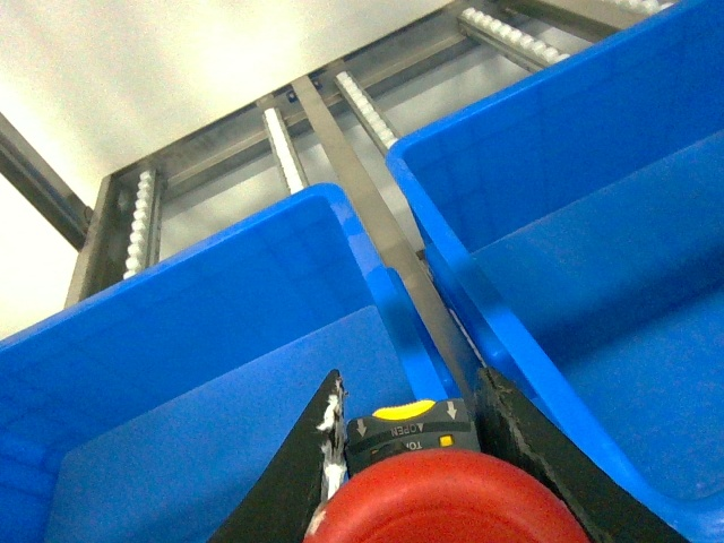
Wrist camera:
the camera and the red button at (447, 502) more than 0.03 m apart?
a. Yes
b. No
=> a
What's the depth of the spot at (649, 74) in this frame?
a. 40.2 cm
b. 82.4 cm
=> a
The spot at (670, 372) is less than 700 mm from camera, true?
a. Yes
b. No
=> a
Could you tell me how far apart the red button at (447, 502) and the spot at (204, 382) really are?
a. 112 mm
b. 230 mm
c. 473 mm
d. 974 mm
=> c
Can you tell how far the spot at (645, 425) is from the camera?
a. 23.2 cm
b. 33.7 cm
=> b
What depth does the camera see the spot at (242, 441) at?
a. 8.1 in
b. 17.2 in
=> b
